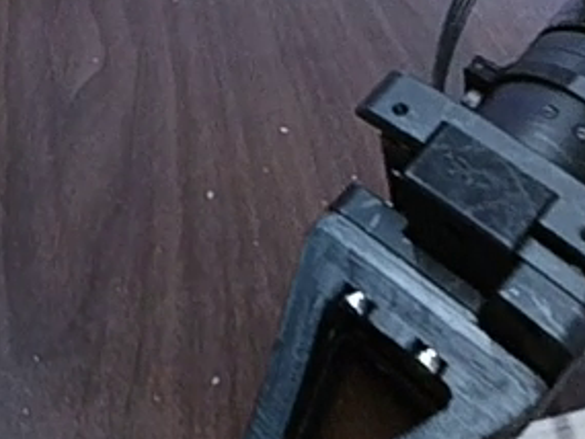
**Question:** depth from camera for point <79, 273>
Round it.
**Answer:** around 20cm

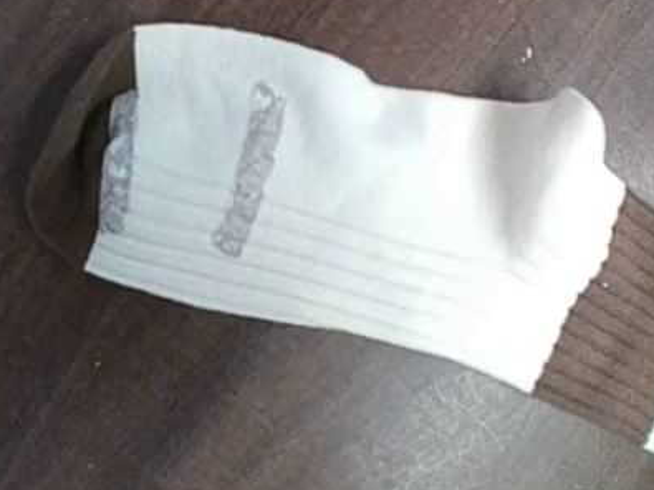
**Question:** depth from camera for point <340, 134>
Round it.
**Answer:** around 15cm

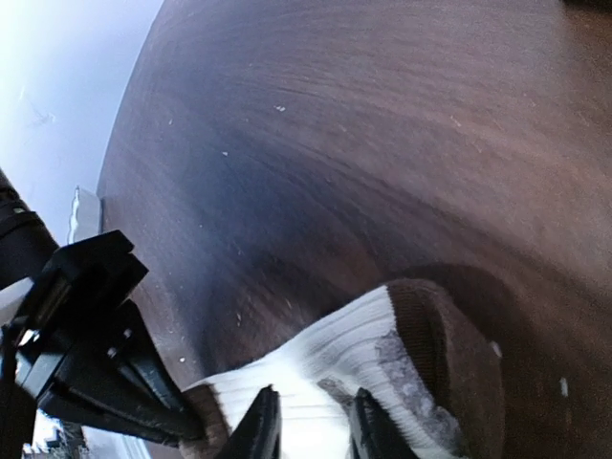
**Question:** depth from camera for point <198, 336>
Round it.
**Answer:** around 17cm

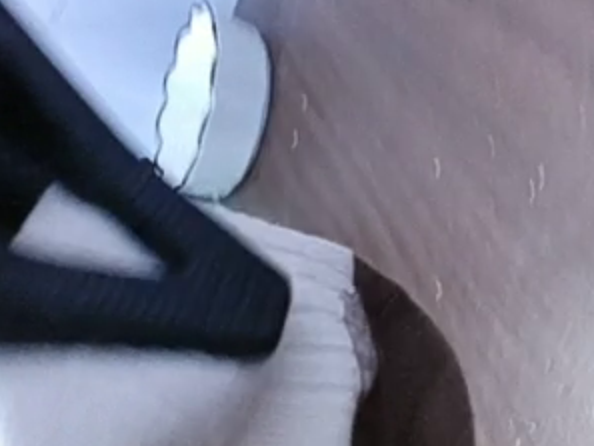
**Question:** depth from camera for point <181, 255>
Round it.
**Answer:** around 9cm

